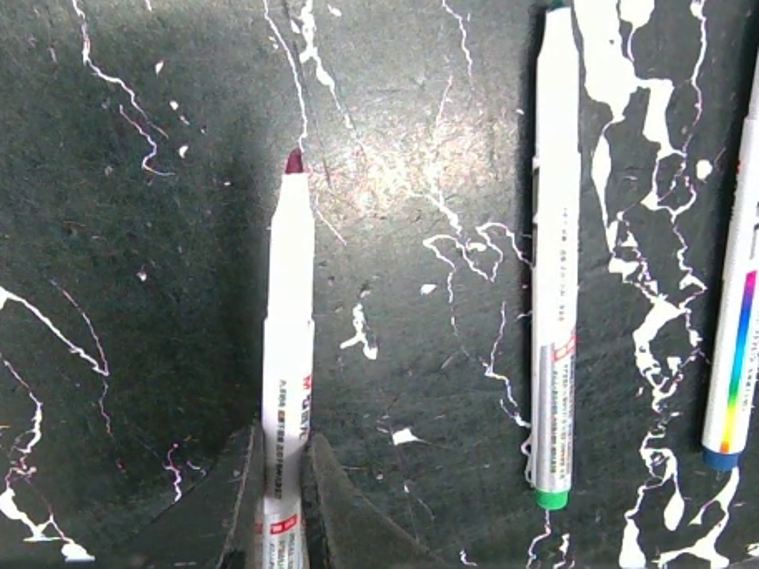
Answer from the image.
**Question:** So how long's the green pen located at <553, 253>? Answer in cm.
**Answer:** 12.9 cm

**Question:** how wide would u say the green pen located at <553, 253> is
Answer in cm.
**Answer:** 1.0 cm

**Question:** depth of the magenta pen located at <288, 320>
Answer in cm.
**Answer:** 12.8 cm

